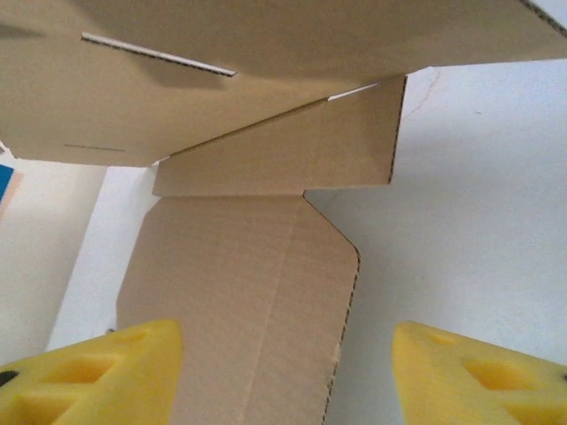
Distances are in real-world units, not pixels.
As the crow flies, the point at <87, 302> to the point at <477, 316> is 20.4 inches.
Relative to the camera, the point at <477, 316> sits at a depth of 5.6 inches.
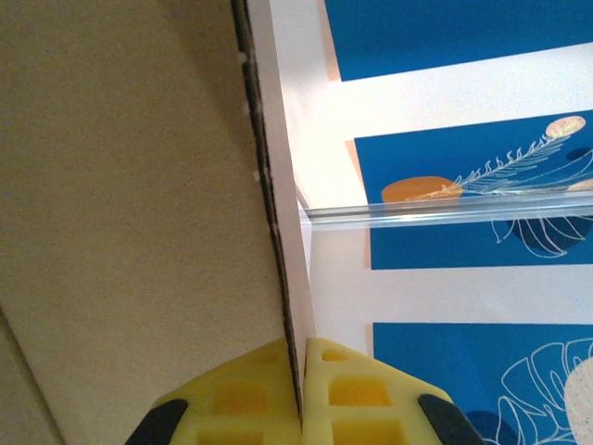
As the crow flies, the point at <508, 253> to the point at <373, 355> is 13.4 inches.
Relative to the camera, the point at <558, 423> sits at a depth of 23.9 inches.
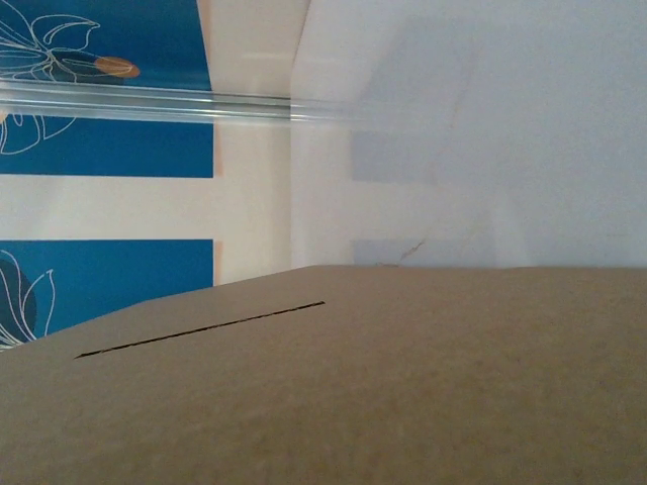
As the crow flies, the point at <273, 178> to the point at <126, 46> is 11.6 inches.
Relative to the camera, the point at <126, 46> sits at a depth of 21.2 inches.
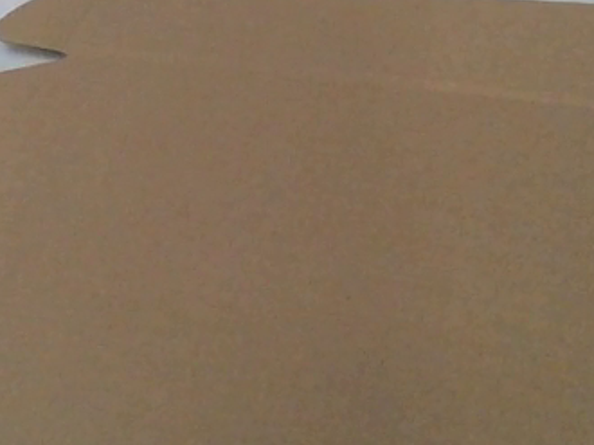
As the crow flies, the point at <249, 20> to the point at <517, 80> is 4.3 inches.
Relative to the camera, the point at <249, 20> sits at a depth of 11.1 inches.
